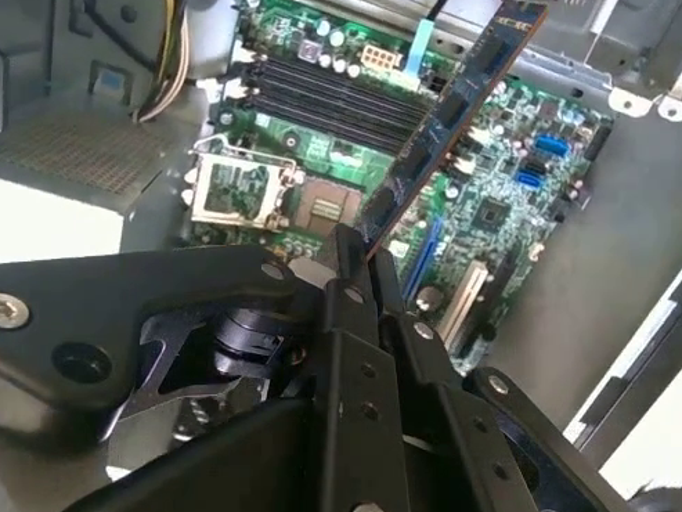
Operator: Based on this photo, what's the distance between the ram seen at [450, 112] and the spot at [311, 287] (centimetres)? Reply in plain English.
Robot: My estimate is 6.1 centimeters.
Operator: Could you estimate how far the spot at [443, 273] is from the camera (centimetres)? Reply in plain English.
Robot: Looks like 40.6 centimeters.
Operator: The ram seen at [450, 112] is how far from the camera (centimetres)? Reply in plain English.
Robot: Close to 14.6 centimeters.
Operator: Estimate the real-world distance between the spot at [49, 82] and the spot at [594, 199]. I need it in centimetres. Reply in plain English.
Robot: It comes to 35.9 centimeters.
Operator: How far back from the spot at [269, 408] is the spot at [311, 287] along the optical axis (centimetres)? Reply in plain English.
Robot: Looks like 4.4 centimeters.
